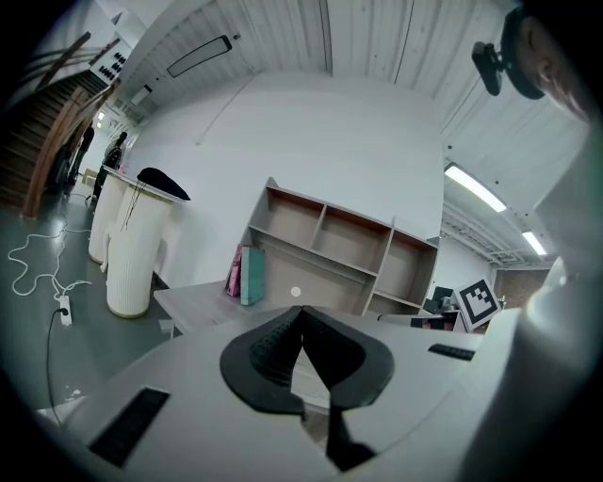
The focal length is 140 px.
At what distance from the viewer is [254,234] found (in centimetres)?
73.3

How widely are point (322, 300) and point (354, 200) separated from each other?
1.799ft

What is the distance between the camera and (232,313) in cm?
46.9

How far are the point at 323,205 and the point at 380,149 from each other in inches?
22.77

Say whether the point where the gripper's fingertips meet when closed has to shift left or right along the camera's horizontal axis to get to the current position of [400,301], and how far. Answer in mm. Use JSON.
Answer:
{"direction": "right", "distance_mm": 415}

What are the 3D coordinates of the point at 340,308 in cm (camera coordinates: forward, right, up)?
(64.7, 20.3, -34.8)

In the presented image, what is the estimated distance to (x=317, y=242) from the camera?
71.5 cm

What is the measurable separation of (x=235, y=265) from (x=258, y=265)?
0.12 meters

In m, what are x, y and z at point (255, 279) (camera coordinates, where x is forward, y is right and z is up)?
(0.639, -0.206, -0.193)

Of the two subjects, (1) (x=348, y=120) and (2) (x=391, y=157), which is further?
(1) (x=348, y=120)

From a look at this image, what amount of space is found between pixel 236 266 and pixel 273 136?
90.2cm

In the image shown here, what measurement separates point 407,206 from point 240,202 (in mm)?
971

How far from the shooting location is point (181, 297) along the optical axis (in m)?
0.39

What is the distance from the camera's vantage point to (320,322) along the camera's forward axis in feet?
0.27

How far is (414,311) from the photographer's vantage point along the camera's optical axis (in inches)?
19.58

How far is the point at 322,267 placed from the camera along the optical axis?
0.68m

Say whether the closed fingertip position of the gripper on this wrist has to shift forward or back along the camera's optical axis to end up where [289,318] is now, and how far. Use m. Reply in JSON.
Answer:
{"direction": "back", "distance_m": 0.021}

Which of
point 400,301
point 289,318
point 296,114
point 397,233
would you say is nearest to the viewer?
point 289,318

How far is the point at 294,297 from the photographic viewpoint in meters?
0.69

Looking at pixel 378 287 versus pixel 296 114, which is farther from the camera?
pixel 296 114

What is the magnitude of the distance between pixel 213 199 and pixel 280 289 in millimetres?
749

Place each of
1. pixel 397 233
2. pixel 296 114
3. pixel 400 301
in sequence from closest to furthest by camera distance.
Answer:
pixel 400 301 < pixel 397 233 < pixel 296 114

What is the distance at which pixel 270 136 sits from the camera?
0.87 m

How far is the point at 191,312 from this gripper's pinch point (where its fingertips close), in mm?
469

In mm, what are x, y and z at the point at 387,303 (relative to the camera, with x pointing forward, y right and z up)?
(610, 443, -329)

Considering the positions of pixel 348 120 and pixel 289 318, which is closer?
pixel 289 318

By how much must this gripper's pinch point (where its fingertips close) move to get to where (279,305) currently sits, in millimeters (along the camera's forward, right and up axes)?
(589, -114, -300)
